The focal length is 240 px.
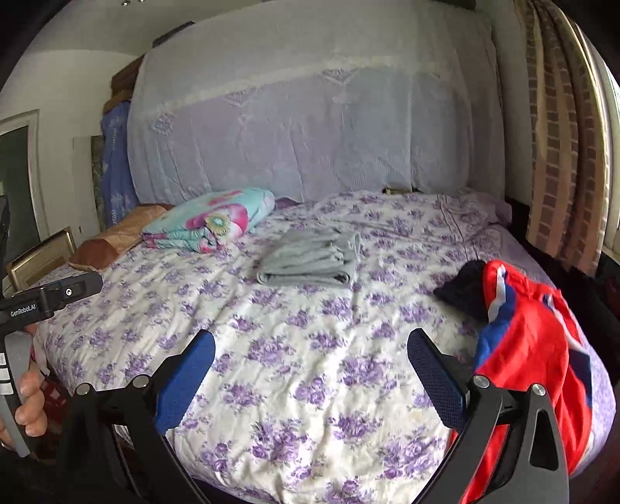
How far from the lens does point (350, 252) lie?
21.78 inches

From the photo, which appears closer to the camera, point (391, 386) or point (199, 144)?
point (391, 386)

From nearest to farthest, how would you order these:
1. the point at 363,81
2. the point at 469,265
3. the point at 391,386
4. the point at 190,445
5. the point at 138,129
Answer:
the point at 190,445 → the point at 391,386 → the point at 469,265 → the point at 363,81 → the point at 138,129

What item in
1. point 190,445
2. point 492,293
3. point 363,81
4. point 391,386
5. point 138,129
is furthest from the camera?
point 138,129

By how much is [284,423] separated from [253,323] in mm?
217

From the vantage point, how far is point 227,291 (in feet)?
1.76

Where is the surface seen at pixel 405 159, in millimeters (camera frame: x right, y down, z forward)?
(353, -389, 786)

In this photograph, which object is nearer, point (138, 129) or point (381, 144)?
point (381, 144)

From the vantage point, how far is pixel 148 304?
0.47 meters

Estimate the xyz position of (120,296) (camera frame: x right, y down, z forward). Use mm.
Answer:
(-528, 91, 496)

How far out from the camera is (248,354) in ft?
1.19

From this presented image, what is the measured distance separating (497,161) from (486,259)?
0.50m

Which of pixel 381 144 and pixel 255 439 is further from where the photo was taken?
pixel 381 144

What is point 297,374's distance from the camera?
31.8 cm

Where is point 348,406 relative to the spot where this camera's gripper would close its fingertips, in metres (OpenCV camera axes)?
(0.048, 0.152, 0.142)

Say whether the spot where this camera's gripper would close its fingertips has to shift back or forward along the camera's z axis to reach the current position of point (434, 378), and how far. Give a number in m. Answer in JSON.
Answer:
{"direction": "back", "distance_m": 0.053}

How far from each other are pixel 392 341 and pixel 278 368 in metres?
0.19

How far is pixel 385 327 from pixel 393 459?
0.24 meters

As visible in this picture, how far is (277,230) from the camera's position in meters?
0.88

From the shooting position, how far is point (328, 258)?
54.5cm

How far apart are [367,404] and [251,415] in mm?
152

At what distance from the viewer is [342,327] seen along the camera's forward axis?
414mm

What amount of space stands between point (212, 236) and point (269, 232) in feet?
0.77

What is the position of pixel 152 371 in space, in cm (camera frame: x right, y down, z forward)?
(-27.5, 18.8, 31.2)

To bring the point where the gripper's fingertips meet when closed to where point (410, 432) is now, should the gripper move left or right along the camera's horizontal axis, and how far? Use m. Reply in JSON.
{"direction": "right", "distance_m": 0.119}

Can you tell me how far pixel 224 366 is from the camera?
0.33 metres

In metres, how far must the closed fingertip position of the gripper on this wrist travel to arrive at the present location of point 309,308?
0.34
